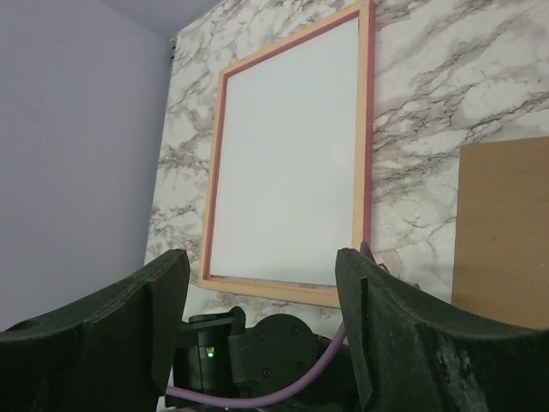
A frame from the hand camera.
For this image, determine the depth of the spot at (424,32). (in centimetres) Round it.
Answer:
approximately 46 cm
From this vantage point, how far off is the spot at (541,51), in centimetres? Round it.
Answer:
approximately 37 cm
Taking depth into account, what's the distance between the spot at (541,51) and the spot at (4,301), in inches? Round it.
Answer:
approximately 37 in
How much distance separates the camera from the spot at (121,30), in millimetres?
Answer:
approximately 892 mm
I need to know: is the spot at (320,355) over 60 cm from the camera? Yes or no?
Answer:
no
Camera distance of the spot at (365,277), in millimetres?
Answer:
approximately 107 mm
